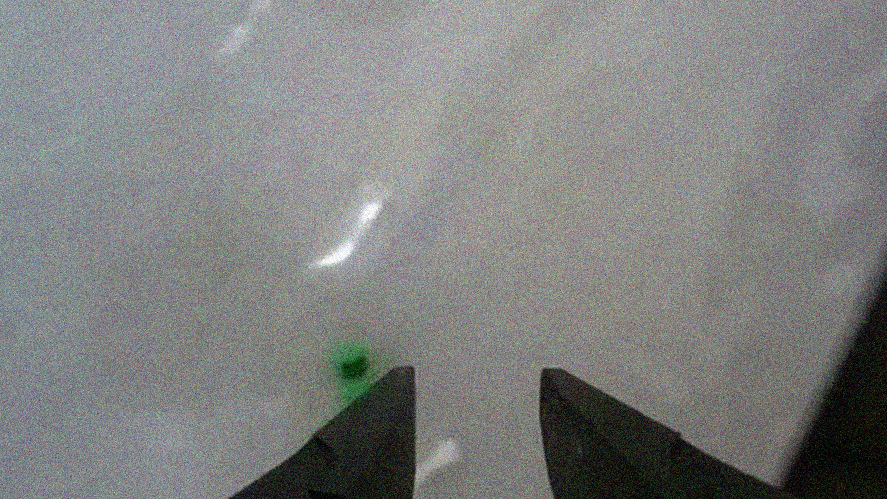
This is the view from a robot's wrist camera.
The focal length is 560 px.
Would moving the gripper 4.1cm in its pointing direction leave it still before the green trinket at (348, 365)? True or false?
true
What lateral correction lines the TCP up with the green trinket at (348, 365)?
Estimate: 4cm to the left.
